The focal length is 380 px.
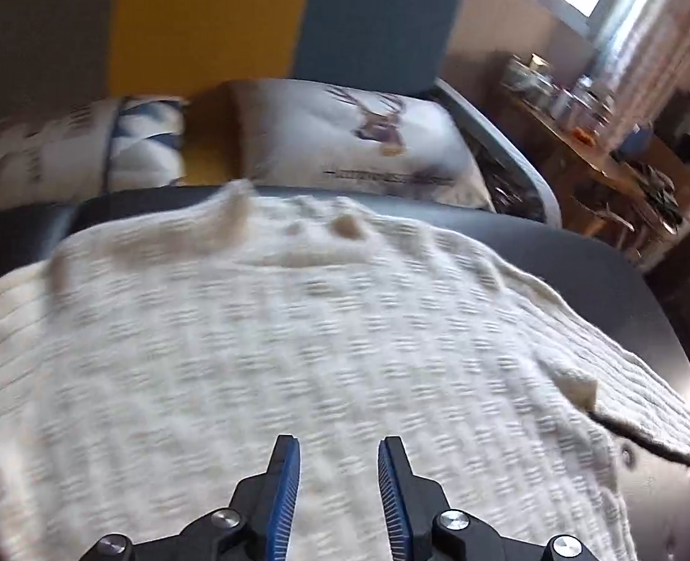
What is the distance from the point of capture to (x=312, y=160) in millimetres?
604

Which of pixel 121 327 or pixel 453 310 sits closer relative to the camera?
pixel 121 327

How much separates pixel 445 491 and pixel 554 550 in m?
0.156

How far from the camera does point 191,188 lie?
0.307 metres

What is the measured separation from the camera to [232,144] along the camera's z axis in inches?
27.59

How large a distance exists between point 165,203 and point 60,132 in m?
0.387

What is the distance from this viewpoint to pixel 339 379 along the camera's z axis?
0.224 m

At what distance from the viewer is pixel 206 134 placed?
704mm

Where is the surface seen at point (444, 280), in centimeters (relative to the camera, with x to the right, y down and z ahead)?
(8.4, -0.1, 31.6)

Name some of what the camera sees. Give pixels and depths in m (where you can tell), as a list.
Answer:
- dark round table (615, 277): 0.493 m
- cluttered wooden desk (615, 160)
- cream knitted sweater (244, 345): 0.221 m

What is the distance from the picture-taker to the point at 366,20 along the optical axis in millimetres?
680

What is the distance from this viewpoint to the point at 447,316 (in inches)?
11.41

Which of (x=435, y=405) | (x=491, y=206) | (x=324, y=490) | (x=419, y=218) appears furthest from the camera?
(x=491, y=206)

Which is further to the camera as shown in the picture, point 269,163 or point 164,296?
point 269,163

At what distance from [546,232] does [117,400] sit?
0.527 m

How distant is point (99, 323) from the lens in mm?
194

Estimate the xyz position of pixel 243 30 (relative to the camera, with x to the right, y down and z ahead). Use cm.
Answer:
(-19.0, -50.1, 61.0)

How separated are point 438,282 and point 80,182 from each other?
48.9 centimetres
